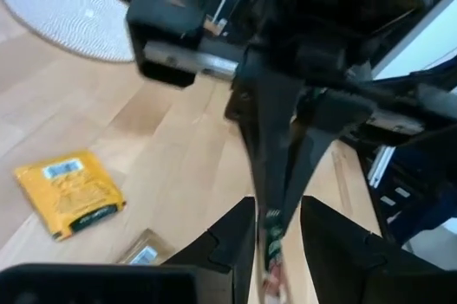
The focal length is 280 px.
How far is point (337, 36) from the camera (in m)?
0.15
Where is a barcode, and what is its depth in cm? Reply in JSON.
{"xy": [70, 165], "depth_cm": 25.9}
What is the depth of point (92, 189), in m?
0.26
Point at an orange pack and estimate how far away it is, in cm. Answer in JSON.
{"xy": [74, 194], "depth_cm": 24.4}
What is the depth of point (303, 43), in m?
0.14
